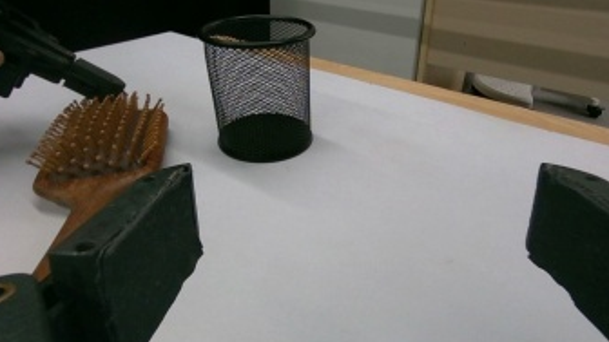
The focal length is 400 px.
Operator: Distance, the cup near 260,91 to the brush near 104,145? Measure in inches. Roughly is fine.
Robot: 5
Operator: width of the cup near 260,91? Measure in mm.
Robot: 76
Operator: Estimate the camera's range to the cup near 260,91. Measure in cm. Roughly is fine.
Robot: 29
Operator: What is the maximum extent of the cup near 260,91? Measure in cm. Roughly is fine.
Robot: 13
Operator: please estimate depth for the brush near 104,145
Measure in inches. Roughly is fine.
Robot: 11
